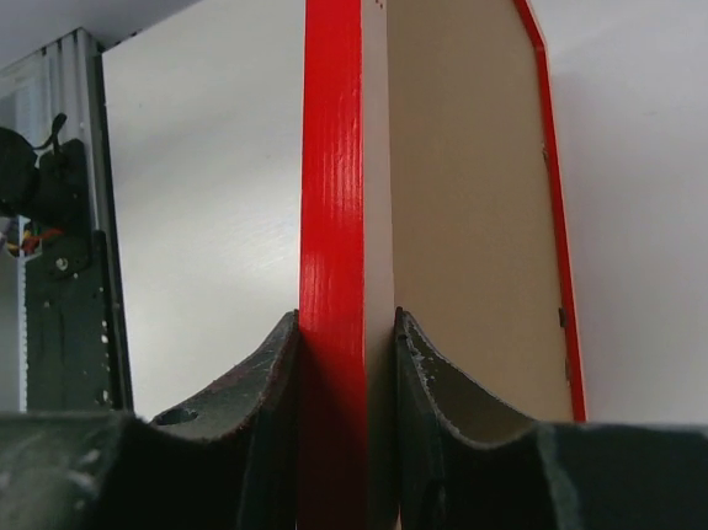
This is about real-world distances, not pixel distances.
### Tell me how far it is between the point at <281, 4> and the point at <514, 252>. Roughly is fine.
It comes to 52 cm.

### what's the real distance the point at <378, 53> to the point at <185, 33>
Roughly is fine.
approx 64 cm

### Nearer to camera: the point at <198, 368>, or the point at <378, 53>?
The point at <378, 53>, I think.

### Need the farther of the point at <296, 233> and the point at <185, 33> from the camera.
It's the point at <185, 33>.

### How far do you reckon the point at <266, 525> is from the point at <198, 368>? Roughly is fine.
48 cm or so.

